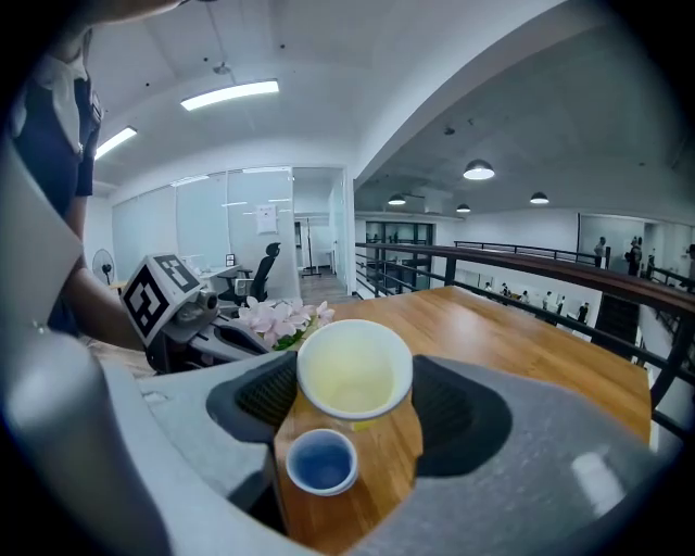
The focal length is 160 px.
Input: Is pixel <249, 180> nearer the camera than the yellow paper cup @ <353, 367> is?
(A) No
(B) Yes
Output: (A)
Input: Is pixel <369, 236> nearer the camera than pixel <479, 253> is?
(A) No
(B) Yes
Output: (A)
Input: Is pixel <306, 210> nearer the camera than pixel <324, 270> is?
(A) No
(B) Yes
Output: (B)
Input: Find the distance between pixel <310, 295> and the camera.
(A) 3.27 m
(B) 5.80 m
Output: (A)
